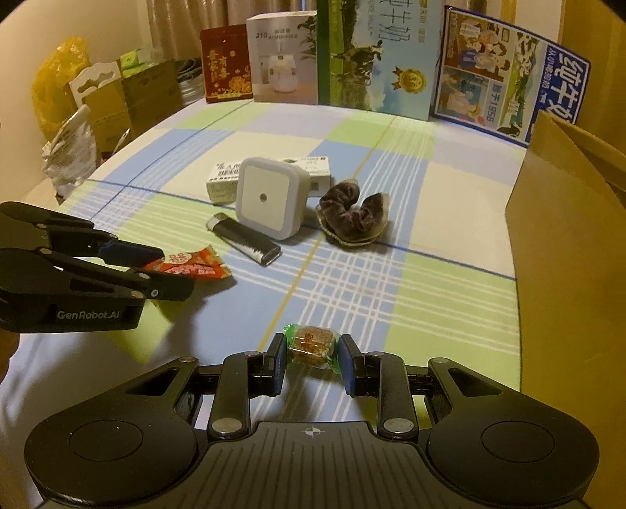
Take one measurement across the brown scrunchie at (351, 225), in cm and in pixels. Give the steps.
Real span ~ 5.8 cm
Opposite edges: (320, 199), (383, 228)
Span in pixels = sqrt((383 - 320)**2 + (228 - 199)**2) = 69 px
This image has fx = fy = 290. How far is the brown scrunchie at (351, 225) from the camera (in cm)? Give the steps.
Distance = focal length * real span / span in pixels = 290 * 5.8 / 69 = 24.4 cm
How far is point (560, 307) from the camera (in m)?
0.129
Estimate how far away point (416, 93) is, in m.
0.408
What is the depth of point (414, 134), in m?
0.398
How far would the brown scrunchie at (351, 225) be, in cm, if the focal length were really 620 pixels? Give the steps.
Distance = focal length * real span / span in pixels = 620 * 5.8 / 69 = 52.1 cm
